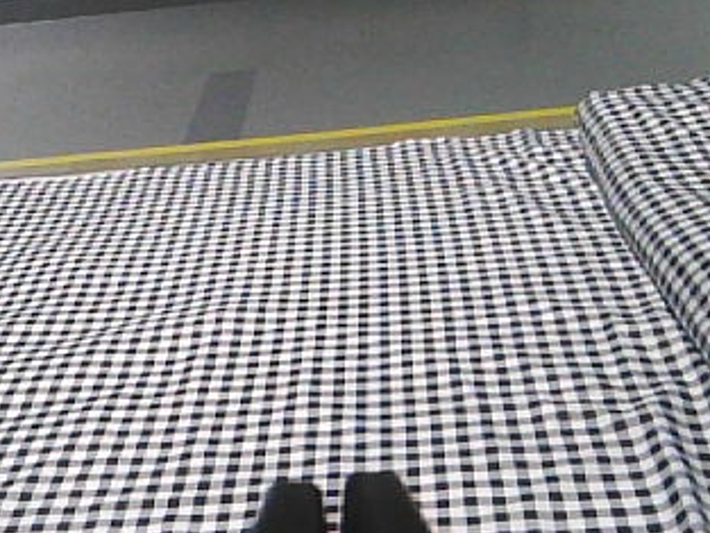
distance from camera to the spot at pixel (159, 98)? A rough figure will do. Roughly 353cm.
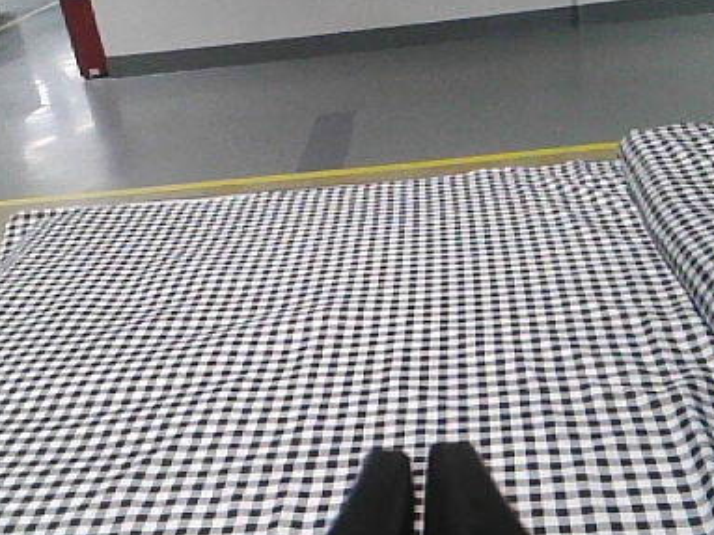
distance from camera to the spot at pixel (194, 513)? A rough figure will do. Roughly 84cm.
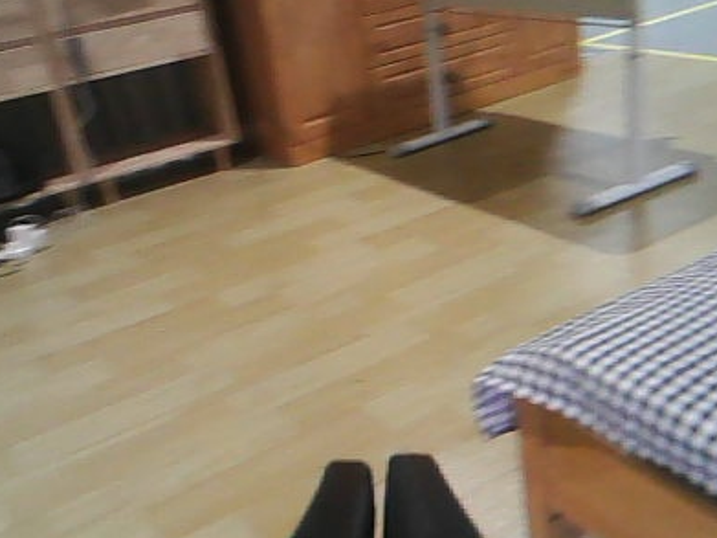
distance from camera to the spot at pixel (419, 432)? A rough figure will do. Roughly 178cm.
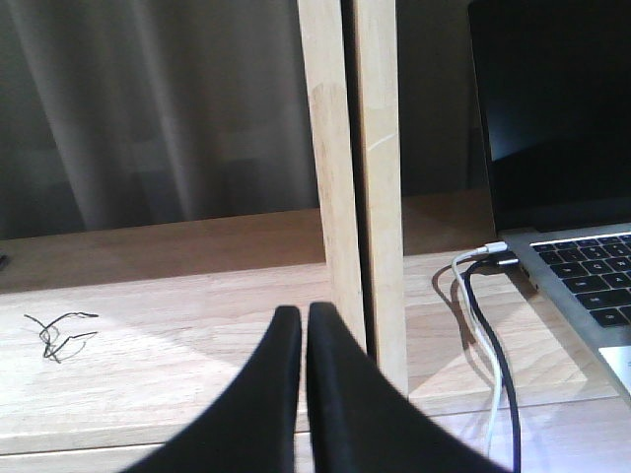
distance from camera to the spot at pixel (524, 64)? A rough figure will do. Roughly 45cm.
